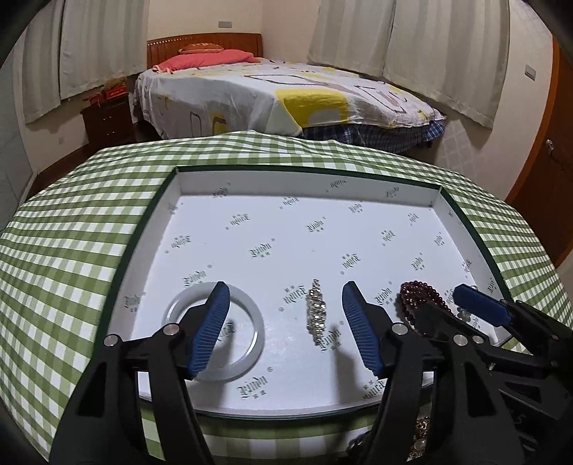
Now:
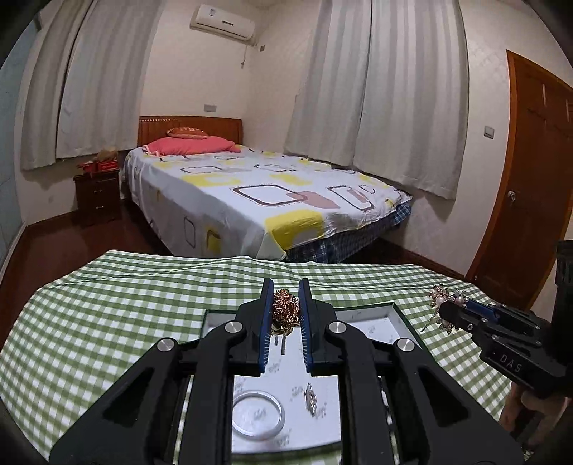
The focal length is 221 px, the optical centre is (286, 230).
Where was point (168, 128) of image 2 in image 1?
[180, 47]
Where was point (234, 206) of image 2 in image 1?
[240, 83]
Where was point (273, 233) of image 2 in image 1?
[284, 102]
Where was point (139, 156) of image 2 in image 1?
[149, 75]
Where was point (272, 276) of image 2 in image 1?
[281, 147]
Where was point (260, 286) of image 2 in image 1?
[261, 152]
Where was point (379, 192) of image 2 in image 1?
[412, 103]
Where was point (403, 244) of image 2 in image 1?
hidden
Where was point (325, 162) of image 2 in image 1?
[352, 72]
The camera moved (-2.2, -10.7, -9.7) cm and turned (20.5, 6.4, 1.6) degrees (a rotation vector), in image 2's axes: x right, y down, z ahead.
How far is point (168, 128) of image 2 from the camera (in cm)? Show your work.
Match in image 1: (180, 47)
Lens distortion: too large to triangulate
Estimated depth ≈ 194.9 cm
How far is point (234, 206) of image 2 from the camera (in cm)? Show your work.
Match in image 1: (240, 83)
Lens distortion: too large to triangulate
Estimated depth ≈ 61.1 cm
